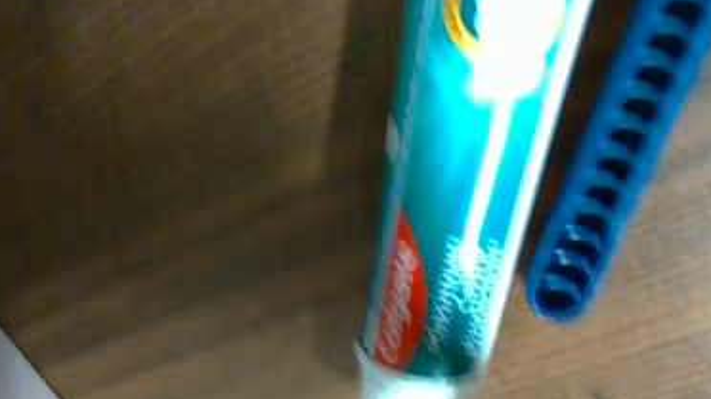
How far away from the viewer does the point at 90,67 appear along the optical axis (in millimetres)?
116

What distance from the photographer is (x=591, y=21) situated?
0.306ft

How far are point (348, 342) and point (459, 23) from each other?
67 millimetres

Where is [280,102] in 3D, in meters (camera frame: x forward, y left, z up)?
(0.110, 0.013, 0.017)

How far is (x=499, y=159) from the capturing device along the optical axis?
0.084 meters

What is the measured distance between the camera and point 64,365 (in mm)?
141

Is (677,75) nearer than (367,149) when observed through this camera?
Yes

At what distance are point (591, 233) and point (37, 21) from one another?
10.3 centimetres

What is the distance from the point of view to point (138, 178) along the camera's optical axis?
121mm

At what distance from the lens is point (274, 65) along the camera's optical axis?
0.355ft

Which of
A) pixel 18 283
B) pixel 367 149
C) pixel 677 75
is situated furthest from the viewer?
pixel 18 283

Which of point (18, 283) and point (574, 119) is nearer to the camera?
point (574, 119)

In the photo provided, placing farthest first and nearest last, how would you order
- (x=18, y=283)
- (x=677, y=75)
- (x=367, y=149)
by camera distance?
(x=18, y=283) > (x=367, y=149) > (x=677, y=75)

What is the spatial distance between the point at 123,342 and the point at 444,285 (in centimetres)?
8.1

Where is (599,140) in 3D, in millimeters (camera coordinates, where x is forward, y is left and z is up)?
(87, -35, 8)

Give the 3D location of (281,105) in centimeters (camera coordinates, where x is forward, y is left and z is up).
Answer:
(11.0, 1.3, 1.6)

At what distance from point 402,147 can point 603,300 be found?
4.8cm

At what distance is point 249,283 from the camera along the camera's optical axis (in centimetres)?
12.3

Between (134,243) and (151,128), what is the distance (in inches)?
0.97

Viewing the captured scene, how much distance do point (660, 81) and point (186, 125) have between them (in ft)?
0.259

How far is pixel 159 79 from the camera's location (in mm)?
114

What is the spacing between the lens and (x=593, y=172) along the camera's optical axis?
0.089 m
